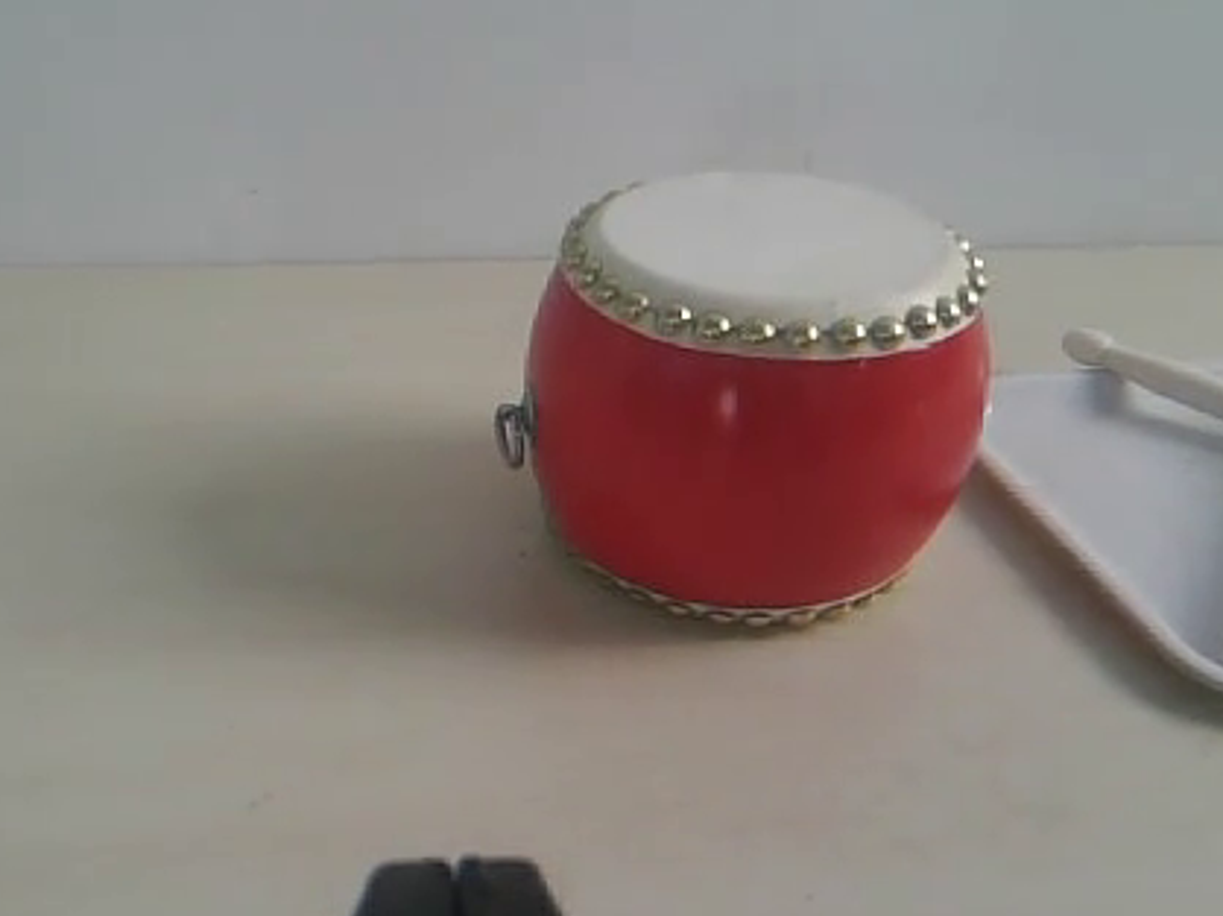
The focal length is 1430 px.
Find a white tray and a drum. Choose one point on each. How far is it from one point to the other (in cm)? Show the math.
White tray: pixel (1168, 501), depth ≈ 49.7 cm
Drum: pixel (747, 425), depth ≈ 38.8 cm
Difference in the image plane ≈ 16.7 cm
Depth difference = 49.7 − 38.8 = 10.9 cm
Straight-line distance = √(difference in the image plane² + depth difference²) = √(16.7² + 10.9²) = 19.9 cm
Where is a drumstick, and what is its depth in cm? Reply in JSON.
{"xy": [1189, 384], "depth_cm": 53.9}
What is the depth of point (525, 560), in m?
0.467
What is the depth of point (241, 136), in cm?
63.1
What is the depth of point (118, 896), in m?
0.347
